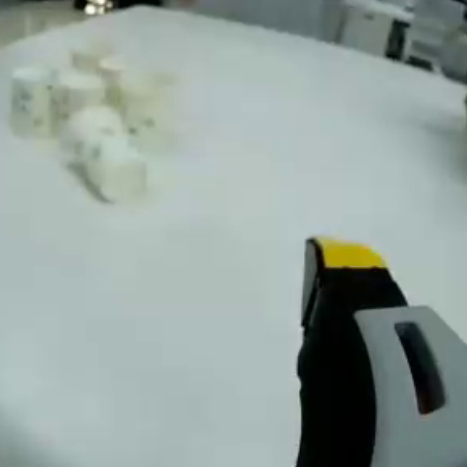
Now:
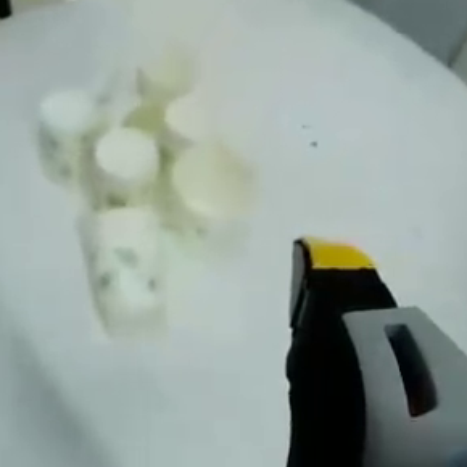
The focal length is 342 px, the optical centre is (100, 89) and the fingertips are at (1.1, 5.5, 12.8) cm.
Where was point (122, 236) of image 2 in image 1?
[97, 120]
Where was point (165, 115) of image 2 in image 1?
[99, 63]
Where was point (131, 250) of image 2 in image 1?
[107, 127]
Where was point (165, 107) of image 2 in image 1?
[98, 60]
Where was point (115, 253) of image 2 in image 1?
[96, 132]
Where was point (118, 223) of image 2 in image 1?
[92, 114]
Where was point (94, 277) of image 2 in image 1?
[82, 159]
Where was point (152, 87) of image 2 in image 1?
[85, 59]
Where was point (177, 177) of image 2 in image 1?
[122, 83]
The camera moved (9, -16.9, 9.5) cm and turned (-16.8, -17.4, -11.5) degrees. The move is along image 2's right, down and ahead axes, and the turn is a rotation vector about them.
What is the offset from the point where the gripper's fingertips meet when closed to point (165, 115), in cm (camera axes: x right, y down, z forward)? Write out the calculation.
In image 1: (99, 63)
Lens distortion: small
With the camera's turn undone = (99, 63) rotated by (16.8, 17.4, 11.5) degrees = (227, -36)
Shift in y = -36 - 115 = -151 px
Pixels from centre = -36 - 89 = -125 px
Depth = (focal length · move down - pixels from centre · move ahead) / shift = (342 · (-16.9) - (-125) · 9.5) / (-151) = (-5779.8 - (-1187.5)) / (-151) = -4592.3 / (-151) = 30.4 cm
Right of the camera = (x - centre x) · depth / focal length = (165 - 100) · 30.4 / 342 = 5.8 cm
Down from the camera = (y - centre y) · depth / focal length = (115 - 89) · 30.4 / 342 = 2.3 cm
From the fingertips = (right, down, depth) - fingertips = (5.8, 2.3, 30.4) - (1.1, 5.5, 12.8) = (4.7, -3.2, 17.6) cm
Between the fingers? no
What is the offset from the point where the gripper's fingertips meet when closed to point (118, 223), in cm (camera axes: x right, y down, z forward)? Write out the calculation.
In image 1: (92, 114)
Lens distortion: small
With the camera's turn undone = (92, 114) rotated by (16.8, 17.4, 11.5) degrees = (205, 20)
Shift in y = 20 - 223 = -203 px
Pixels from centre = 20 - 89 = -69 px
Depth = (focal length · move down - pixels from centre · move ahead) / shift = (342 · (-16.9) - (-69) · 9.5) / (-203) = (-5779.8 - (-655.5)) / (-203) = -5124.3 / (-203) = 25.2 cm
Right of the camera ≈ 1.4 cm
Down from the camera ≈ 10.4 cm
From the fingertips = (right, down, depth) - fingertips = (1.4, 10.4, 25.2) - (1.1, 5.5, 12.8) = (0.3, 4.9, 12.4) cm
Between the fingers? no
